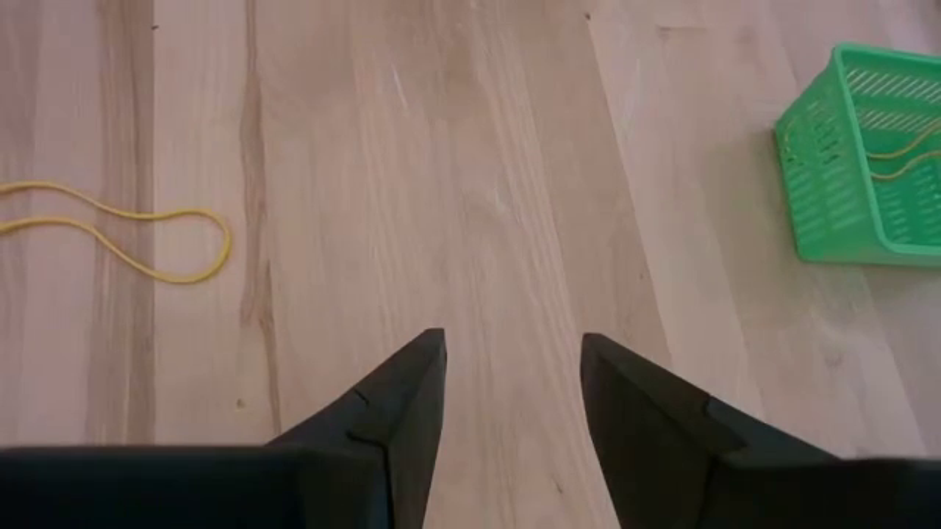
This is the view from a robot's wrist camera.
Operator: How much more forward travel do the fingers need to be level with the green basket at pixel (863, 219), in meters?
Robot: 0.124 m
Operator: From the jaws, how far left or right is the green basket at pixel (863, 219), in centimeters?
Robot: right by 17.6 cm
